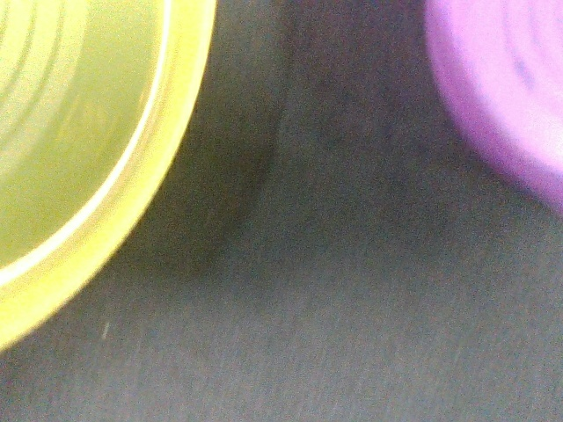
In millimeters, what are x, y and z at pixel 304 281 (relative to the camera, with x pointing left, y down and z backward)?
(-6, 18, -140)

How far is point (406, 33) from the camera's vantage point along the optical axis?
139 millimetres

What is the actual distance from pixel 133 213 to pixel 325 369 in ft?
0.208

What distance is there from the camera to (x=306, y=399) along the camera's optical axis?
0.140 meters

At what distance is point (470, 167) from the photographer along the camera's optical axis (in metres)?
0.139

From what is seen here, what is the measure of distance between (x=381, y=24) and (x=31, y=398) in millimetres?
133

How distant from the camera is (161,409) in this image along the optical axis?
5.52 inches

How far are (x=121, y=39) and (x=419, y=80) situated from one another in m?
0.076

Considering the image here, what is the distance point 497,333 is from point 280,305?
0.056 meters

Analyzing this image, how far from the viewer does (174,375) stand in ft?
0.460

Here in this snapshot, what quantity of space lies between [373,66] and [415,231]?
0.044 m

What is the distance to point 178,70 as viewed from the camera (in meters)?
0.127

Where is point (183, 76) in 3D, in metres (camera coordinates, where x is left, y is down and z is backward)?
(0.023, -0.031, -0.125)

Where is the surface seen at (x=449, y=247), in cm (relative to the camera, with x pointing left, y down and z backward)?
(-4.3, 0.9, -13.9)

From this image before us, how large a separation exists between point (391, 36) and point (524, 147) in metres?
0.044

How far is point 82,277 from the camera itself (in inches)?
4.74

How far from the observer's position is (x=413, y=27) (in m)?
0.139

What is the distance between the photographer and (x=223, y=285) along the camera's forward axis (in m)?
0.140
